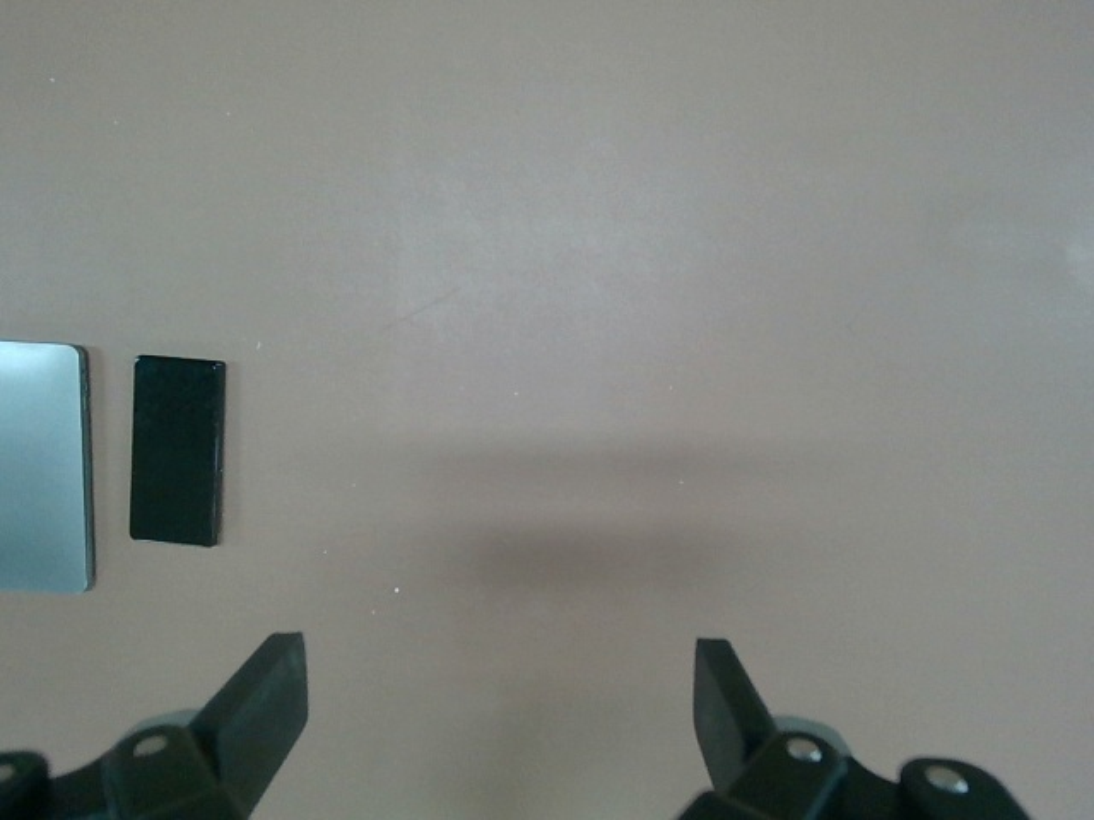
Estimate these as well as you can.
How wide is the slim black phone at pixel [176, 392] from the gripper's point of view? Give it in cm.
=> Roughly 7.5 cm
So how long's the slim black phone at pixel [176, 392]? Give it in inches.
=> Roughly 6.1 in
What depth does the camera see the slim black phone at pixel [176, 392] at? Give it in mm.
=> Roughly 540 mm
